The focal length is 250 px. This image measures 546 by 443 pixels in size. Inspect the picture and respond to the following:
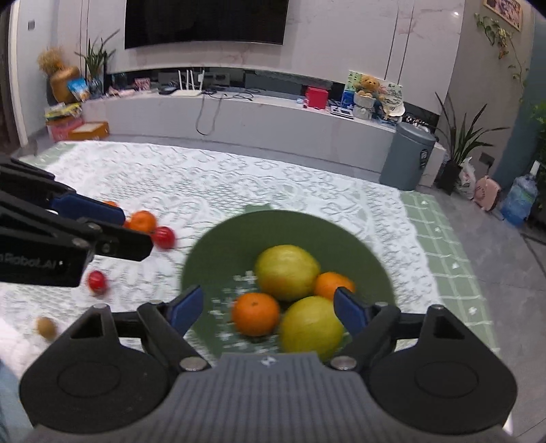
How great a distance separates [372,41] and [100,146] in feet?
5.399

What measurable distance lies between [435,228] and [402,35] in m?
1.546

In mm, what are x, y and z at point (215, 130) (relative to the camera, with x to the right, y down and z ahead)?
(-348, -647, 1561)

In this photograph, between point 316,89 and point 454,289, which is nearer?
point 454,289

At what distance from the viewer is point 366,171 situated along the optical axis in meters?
1.544

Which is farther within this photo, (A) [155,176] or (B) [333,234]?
(A) [155,176]

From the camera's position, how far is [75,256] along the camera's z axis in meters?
0.077

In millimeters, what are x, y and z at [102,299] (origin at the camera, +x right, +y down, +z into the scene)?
(-201, 85, 255)

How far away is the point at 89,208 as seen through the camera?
0.138m

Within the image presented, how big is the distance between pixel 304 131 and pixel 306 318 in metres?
1.451

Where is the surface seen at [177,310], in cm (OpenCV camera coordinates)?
(-3.9, 3.4, 10.1)

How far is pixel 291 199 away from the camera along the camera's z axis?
45.5cm

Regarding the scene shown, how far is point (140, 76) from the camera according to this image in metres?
1.643

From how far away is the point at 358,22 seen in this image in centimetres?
115.7

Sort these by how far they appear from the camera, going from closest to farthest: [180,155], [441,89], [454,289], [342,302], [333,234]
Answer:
[342,302]
[333,234]
[454,289]
[180,155]
[441,89]

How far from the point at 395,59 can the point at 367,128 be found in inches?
23.14

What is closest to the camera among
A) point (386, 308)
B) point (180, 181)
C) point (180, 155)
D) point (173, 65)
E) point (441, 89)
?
point (386, 308)

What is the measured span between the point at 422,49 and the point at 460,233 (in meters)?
1.239

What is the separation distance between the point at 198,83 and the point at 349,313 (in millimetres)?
1863

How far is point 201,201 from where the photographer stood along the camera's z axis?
1.389 ft

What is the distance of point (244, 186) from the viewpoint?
0.474 m

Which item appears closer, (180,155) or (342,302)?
(342,302)

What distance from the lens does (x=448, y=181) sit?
1.483 m
